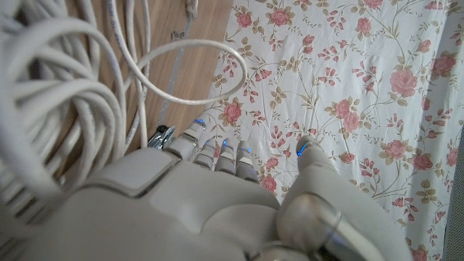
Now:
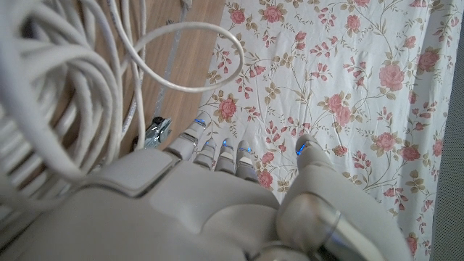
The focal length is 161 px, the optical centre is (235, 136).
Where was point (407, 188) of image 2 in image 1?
[418, 198]
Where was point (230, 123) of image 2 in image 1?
[235, 127]
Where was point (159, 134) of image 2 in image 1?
[162, 143]
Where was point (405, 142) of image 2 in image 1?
[416, 150]
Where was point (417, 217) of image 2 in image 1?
[428, 228]
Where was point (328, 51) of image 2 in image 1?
[336, 55]
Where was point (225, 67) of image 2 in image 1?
[230, 70]
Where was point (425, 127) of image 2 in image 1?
[438, 136]
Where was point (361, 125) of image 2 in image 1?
[369, 132]
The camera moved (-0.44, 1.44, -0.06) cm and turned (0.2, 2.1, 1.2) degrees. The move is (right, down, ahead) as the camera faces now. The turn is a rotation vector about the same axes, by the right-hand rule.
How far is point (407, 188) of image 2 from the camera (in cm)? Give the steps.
Same point in image 1: (418, 198)
Lens distortion: small, but non-square pixels can throw off triangulation
Depth ≈ 54.6 cm
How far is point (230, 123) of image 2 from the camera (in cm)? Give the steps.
Same point in image 1: (235, 127)
Lens distortion: small
Without the rotation = (235, 127) rotated by (-0.2, -2.1, -1.2) degrees = (229, 128)
Shift in y = 128 - 123 = 5 px, too small to triangulate
Depth ≈ 51.9 cm
